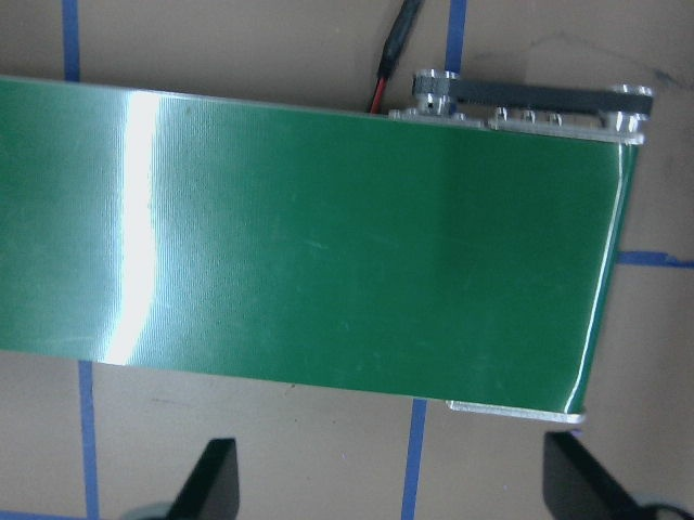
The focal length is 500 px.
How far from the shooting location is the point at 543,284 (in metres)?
0.282

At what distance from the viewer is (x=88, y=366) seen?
0.380 metres

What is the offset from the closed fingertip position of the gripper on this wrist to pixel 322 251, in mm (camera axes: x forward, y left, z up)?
(122, 28, 63)

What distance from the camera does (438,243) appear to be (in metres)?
0.279

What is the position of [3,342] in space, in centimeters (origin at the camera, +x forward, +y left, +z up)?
(29.6, 20.8, -5.1)

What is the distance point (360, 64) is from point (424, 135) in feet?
0.301

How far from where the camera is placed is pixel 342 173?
0.893ft

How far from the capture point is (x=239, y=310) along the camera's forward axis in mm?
288

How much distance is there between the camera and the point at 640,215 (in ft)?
1.131

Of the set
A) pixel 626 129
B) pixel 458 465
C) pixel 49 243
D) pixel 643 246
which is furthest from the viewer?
pixel 458 465

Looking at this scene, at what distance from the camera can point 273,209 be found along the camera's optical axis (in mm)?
277

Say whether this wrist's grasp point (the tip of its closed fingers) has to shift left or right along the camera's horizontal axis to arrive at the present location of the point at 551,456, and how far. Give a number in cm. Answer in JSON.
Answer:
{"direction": "right", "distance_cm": 4.4}

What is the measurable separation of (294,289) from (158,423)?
0.190m

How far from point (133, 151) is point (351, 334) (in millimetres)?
157

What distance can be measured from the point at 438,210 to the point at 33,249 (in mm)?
230

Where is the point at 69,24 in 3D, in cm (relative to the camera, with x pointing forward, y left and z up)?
(32.5, 18.5, 15.2)

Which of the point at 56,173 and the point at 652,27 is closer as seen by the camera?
the point at 56,173

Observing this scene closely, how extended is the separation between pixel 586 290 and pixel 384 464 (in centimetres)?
20.9

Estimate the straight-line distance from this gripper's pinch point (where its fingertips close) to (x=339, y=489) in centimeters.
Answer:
26.8

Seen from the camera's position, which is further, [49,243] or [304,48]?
[304,48]

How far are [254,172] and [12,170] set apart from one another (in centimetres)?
13.5

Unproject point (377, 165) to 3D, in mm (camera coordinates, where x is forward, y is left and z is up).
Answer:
(271, -13, 50)

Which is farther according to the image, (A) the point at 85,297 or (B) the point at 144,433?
(B) the point at 144,433

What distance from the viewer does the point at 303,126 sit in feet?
0.876

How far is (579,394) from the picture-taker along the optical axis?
0.292 m

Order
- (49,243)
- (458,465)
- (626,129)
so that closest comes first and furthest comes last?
1. (626,129)
2. (49,243)
3. (458,465)

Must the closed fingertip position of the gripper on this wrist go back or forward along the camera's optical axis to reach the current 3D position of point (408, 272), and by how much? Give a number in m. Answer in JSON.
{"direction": "forward", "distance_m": 0.123}
